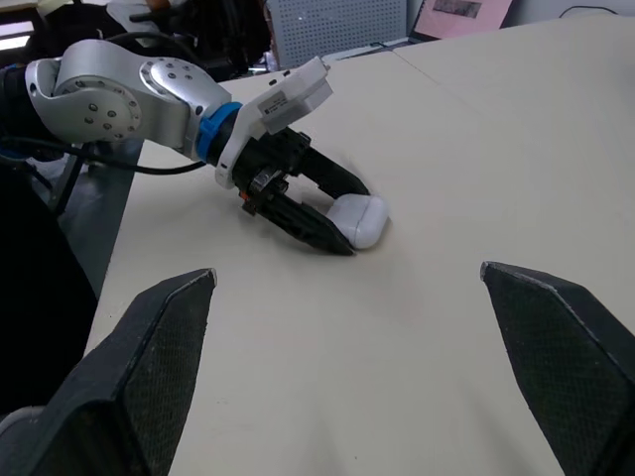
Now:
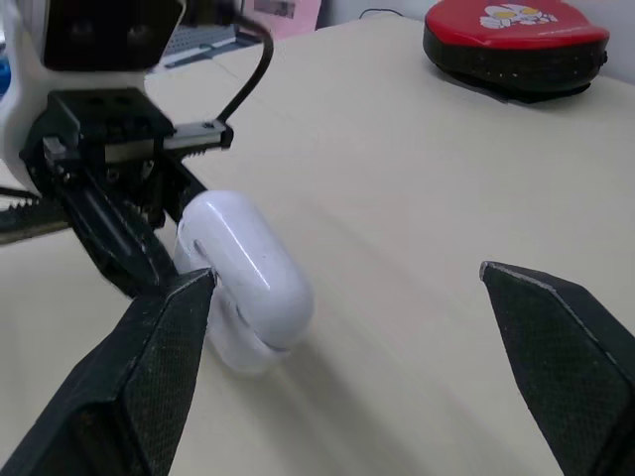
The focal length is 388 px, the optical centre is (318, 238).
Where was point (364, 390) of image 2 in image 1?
hidden
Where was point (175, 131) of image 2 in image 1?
moved
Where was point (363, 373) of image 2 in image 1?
hidden
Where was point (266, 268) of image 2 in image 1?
moved
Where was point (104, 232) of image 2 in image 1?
moved
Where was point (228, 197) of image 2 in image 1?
moved
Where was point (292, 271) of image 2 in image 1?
moved
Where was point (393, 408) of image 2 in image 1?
hidden
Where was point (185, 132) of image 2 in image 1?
moved
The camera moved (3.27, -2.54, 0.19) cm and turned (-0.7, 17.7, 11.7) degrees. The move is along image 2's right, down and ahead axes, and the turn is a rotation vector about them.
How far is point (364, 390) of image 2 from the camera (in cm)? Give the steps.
In image 1: hidden, so can't triangulate
Depth ≈ 20.9 cm
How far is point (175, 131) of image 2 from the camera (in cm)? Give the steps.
In image 1: it moved, so can't triangulate
Depth ≈ 16.6 cm
